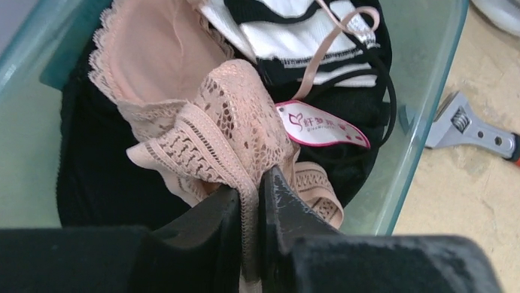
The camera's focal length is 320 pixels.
How far should the end effector advance along its axis to be level with the bin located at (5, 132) in inches? Number only.
2.9
How deep is the pink-rimmed label relative to the fingertips, in the gripper's pointing direction in inches? Number only.
2.0
Can you confirm the jaws are lined up with the pink-rimmed label to within 1in?
No
so is the bin left of the tool tip or what
Yes
